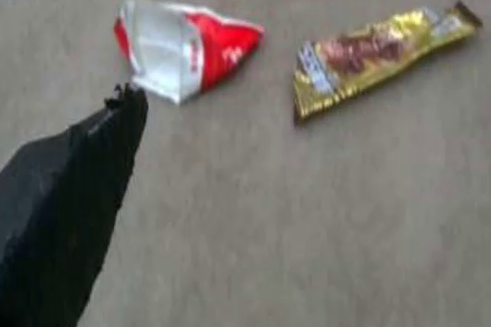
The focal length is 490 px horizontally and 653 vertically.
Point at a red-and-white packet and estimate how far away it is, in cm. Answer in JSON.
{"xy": [181, 48], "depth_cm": 50.4}
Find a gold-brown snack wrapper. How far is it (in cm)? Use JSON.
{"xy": [340, 68], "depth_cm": 49.6}
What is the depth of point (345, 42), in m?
0.514
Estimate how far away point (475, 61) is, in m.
0.494
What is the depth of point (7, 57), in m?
0.591
